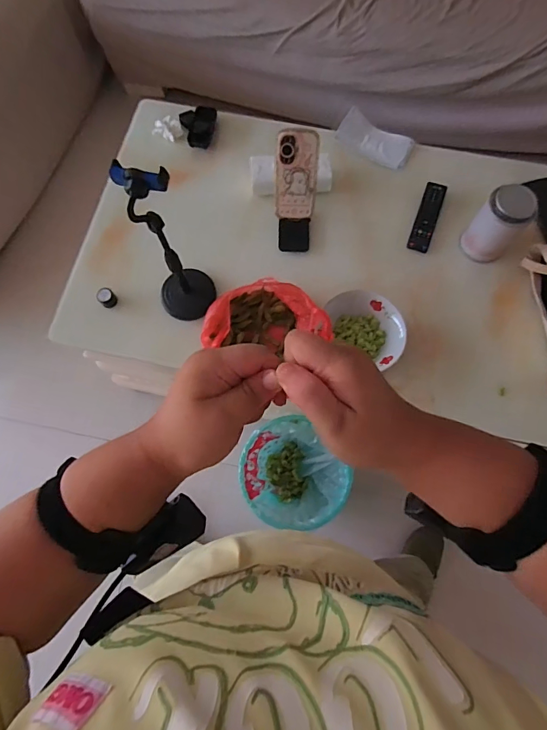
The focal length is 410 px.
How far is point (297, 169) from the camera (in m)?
0.791
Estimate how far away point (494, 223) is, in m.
0.763
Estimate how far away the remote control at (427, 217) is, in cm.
89.2
